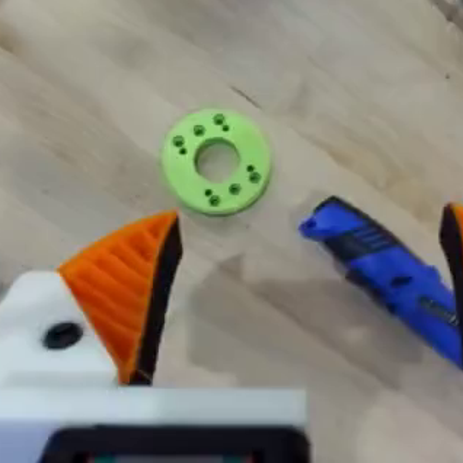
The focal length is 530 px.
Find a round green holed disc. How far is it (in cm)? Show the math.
Location: (210, 127)
Edges: (162, 162), (270, 162)
Size in pixels = 270 - 162 = 108 px
Physical size ≈ 8.7 cm
Depth = focal length * physical size / size in pixels = 530 * 8.7 / 108 = 42.7 cm
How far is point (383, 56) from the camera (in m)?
0.496
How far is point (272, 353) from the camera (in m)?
0.441
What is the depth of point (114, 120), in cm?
44.8
